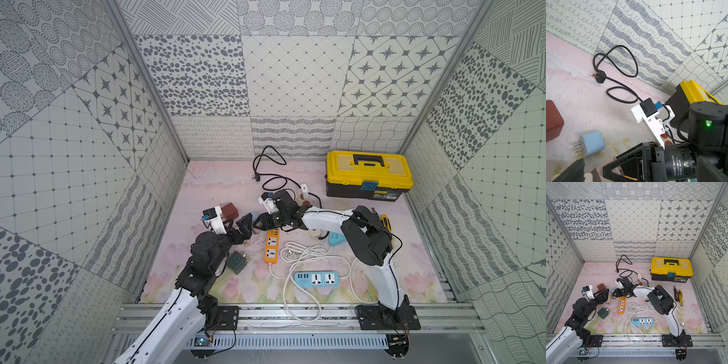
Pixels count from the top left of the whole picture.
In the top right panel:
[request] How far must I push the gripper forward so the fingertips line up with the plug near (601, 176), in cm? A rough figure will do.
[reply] 7
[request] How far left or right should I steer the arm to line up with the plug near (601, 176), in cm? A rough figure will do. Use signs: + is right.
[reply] -7
